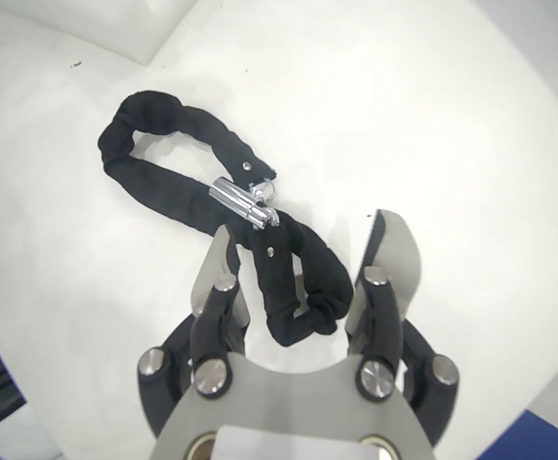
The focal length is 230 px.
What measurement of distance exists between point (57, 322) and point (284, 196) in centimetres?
21.8

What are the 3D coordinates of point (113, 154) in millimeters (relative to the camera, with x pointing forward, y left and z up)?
(166, 122, 56)

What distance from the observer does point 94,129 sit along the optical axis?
19.4cm

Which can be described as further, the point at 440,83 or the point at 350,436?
the point at 440,83

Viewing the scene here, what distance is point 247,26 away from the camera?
0.199 meters

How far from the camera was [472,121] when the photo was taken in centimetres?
18.4

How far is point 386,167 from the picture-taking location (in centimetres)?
18.4

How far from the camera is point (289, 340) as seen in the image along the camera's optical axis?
0.153 m

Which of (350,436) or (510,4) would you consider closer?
(350,436)

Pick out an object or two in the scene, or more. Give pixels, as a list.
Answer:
- chain lock [172,185]

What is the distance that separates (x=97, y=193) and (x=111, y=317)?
10.4 centimetres

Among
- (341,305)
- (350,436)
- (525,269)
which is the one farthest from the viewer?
(525,269)

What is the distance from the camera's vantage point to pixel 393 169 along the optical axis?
184 millimetres

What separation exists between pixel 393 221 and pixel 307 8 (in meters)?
0.232

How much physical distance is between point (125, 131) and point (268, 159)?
4.36 inches

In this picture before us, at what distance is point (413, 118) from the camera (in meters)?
0.187

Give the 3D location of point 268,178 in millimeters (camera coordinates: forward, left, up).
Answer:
(170, 5, 38)

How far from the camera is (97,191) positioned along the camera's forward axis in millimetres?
189
